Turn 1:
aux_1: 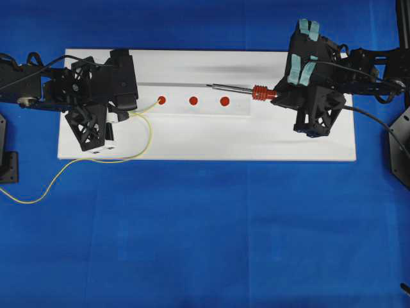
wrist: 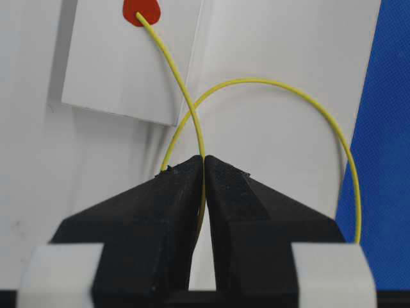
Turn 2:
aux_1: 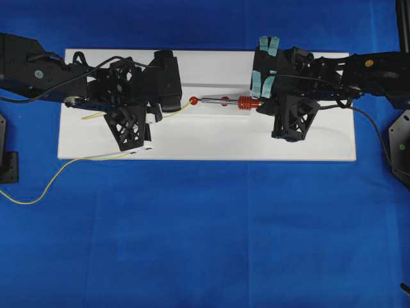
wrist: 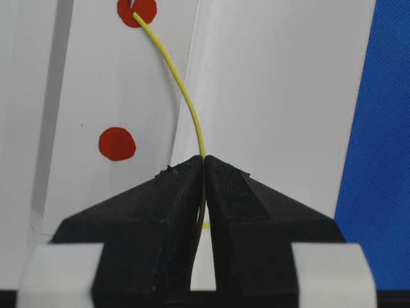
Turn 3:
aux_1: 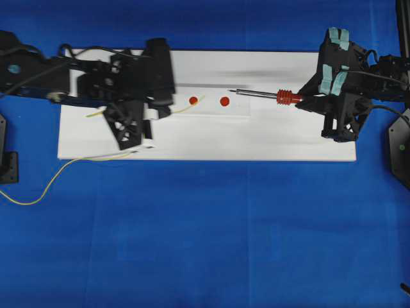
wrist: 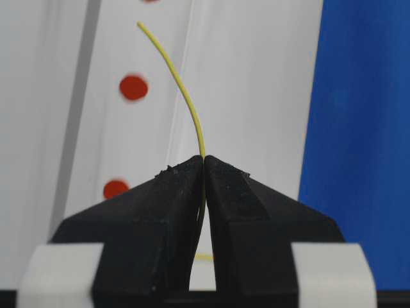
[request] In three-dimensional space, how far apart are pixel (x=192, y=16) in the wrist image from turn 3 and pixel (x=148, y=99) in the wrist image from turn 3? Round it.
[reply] 0.07 m
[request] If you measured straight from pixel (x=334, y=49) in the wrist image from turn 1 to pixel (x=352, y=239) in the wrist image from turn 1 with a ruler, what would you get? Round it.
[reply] 0.10 m
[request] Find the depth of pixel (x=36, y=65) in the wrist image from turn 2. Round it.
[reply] 0.20 m
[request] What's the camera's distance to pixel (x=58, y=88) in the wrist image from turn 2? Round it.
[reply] 0.20 m
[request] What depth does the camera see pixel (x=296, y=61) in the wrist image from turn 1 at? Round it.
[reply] 0.20 m
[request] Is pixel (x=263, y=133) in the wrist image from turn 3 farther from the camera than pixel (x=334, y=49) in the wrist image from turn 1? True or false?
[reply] true
